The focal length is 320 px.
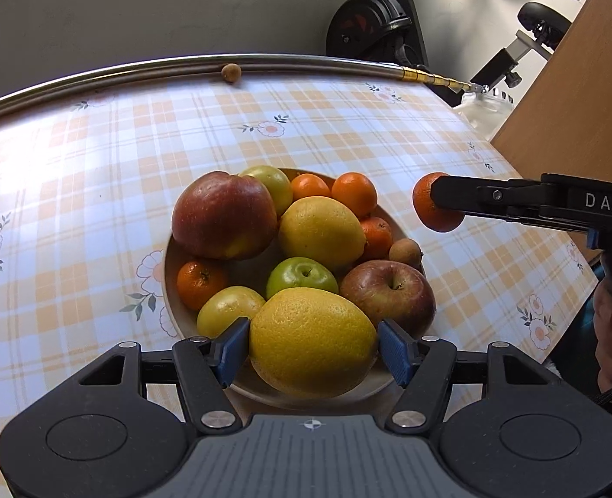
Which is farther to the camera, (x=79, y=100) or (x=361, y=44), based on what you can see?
(x=361, y=44)

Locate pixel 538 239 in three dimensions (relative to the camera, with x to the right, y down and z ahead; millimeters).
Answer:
(334, -13, 379)

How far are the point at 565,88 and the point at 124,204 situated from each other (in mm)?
661

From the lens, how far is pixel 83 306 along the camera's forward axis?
191mm

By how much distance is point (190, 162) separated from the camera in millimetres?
293

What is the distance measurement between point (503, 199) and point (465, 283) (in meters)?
0.18

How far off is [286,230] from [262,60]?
336 mm

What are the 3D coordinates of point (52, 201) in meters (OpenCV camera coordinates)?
(-0.232, -0.043, 0.227)

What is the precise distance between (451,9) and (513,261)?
128.9 centimetres

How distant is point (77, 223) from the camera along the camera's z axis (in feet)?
0.73

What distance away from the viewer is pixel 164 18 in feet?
3.28

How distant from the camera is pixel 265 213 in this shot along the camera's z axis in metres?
0.20

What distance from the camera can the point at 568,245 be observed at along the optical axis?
40.3 cm

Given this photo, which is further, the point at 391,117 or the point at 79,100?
the point at 391,117

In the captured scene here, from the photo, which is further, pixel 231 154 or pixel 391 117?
pixel 391 117

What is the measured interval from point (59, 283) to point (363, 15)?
139.6 cm

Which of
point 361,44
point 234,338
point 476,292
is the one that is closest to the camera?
point 234,338

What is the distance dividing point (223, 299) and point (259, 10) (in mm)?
1473

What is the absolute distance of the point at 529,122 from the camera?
1.516ft

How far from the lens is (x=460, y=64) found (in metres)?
1.08

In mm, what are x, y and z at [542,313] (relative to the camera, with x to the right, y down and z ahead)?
(278, 77, 302)

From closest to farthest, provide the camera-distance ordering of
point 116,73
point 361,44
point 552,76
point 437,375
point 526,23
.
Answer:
point 437,375
point 116,73
point 552,76
point 526,23
point 361,44

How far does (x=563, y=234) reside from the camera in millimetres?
414
